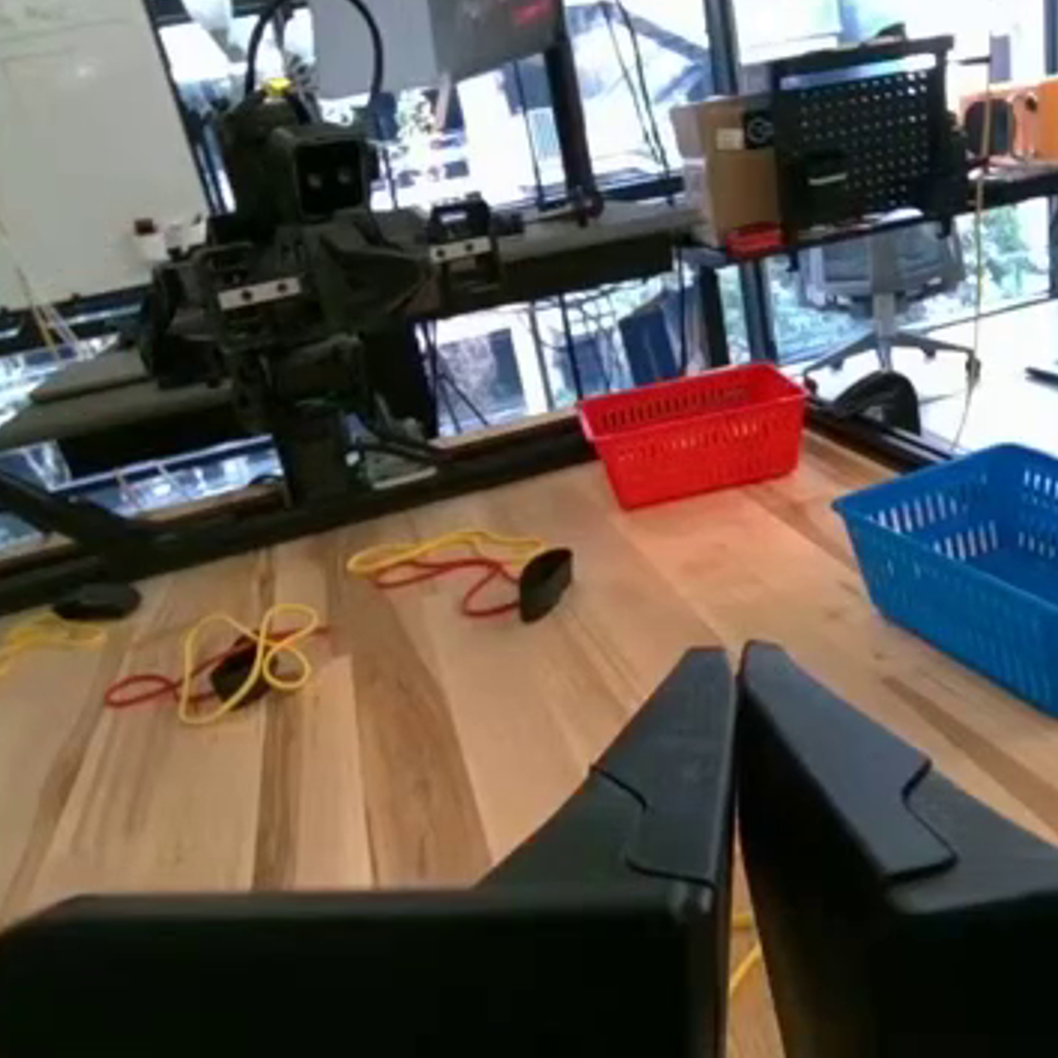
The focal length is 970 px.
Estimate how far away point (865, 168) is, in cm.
233.8
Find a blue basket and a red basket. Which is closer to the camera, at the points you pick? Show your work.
Blue basket: pixel (1053, 566), depth ~ 47.8 cm
Red basket: pixel (694, 434), depth ~ 64.6 cm
Compare the depths: 47.8 < 64.6
Closer to the camera: blue basket
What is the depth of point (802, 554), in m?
0.555
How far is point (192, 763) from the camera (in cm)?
45.2
